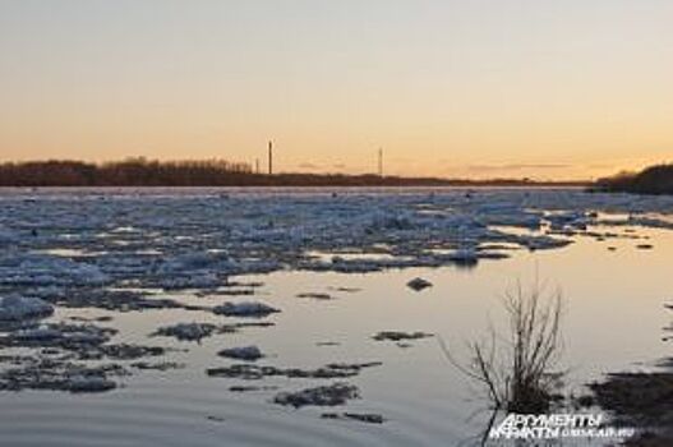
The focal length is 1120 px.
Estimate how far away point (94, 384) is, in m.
9.070
